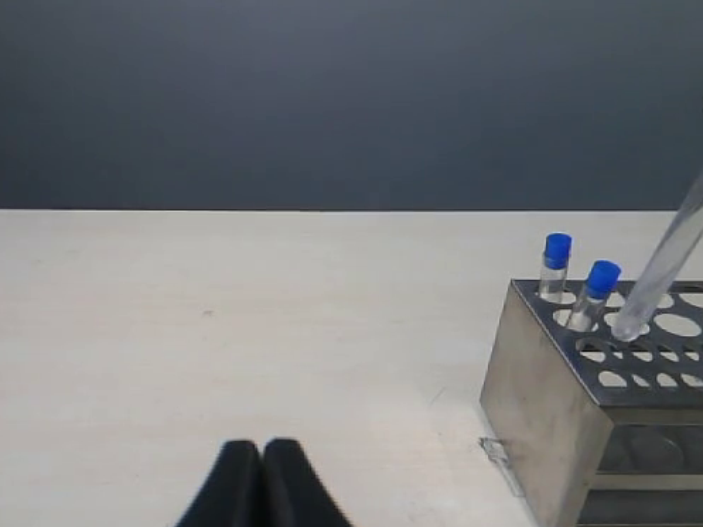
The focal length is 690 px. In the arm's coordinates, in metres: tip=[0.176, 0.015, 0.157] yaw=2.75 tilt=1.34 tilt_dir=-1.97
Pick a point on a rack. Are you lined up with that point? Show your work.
Rack: at (594, 410)
Spot straight below the gripper: below the image
Error right in the image ≈ 0.153 m
Error up in the image ≈ 0.150 m
Image right, in the arm's axes = (cos(yaw), sin(yaw)) = (cos(2.75), sin(2.75)) = (-0.924, 0.382)
Image up, in the arm's axes = (-sin(yaw), cos(yaw)) = (-0.382, -0.924)
Move = error right × image right + error up × image up = 0.153 × (-0.924, 0.382) + 0.150 × (-0.382, -0.924) = (-0.199, -0.080) m
Goal = tip + move = (0.176, 0.015) + (-0.199, -0.080) = (-0.023, -0.065) m
Length of the move = √((-0.199)² + (-0.080)²) = 0.214 m
Lined up (within 0.02 m)? 0.214 ≥ 0.02, so no
